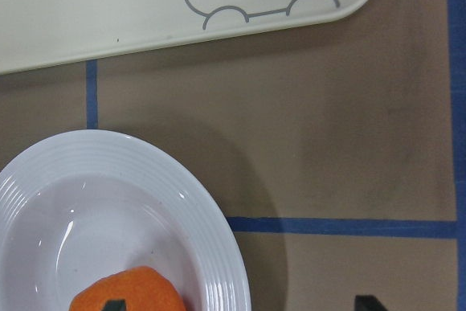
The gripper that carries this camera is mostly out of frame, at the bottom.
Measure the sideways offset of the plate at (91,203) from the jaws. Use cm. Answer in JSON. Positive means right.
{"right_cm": -9.6}

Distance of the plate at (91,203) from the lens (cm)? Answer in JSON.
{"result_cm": 26.4}

